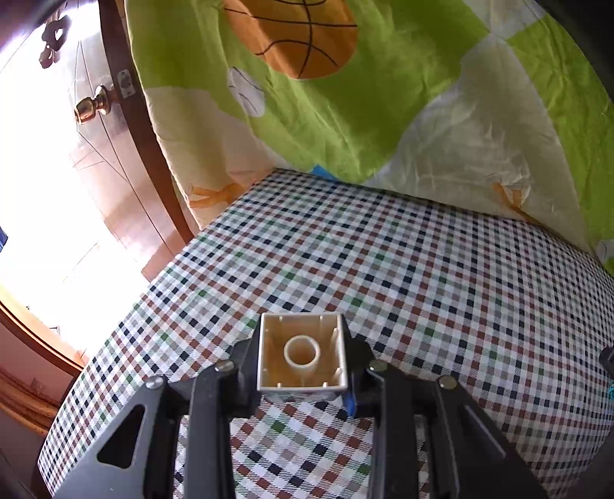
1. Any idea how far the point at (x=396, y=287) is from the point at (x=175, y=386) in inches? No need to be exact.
Estimated: 6 inches.
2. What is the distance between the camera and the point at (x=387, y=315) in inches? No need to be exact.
6 inches, roughly.
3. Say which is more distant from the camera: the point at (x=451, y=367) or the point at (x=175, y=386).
The point at (x=451, y=367) sits farther back.
